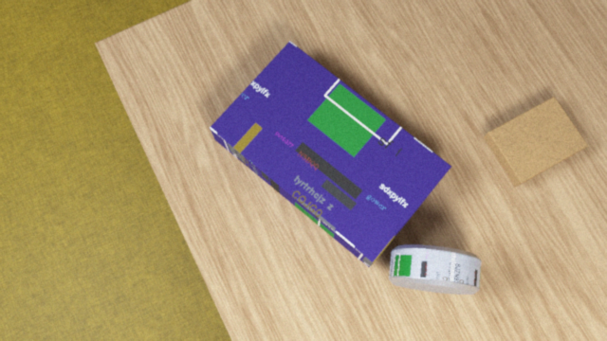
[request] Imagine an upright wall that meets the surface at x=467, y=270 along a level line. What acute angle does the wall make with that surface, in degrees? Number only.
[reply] 58
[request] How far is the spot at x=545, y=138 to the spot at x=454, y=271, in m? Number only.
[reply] 0.20
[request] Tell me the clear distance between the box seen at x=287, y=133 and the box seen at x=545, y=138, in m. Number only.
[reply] 0.06
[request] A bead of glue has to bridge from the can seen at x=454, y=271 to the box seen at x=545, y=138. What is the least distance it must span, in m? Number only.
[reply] 0.10
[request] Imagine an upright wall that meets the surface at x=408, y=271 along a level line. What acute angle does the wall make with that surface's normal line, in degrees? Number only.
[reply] 44
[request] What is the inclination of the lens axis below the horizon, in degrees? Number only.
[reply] 76
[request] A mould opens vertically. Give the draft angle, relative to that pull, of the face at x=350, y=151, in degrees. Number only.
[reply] 90
